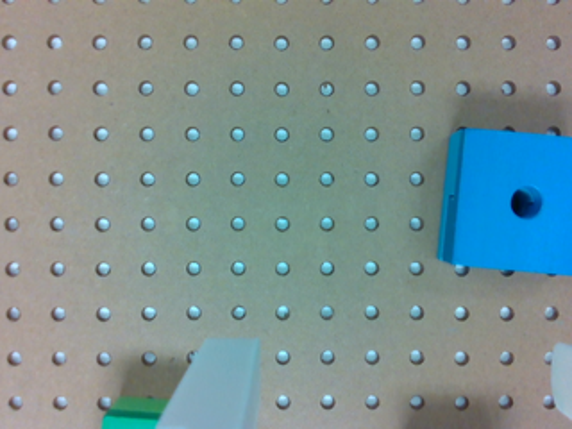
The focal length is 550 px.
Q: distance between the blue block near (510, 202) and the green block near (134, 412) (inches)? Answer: 8.8 in
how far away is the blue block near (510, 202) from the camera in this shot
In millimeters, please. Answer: 281 mm
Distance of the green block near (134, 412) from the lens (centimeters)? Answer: 28.9 cm
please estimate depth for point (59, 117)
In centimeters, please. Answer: 30.7 cm
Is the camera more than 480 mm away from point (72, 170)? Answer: no
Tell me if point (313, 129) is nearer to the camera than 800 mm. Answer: yes
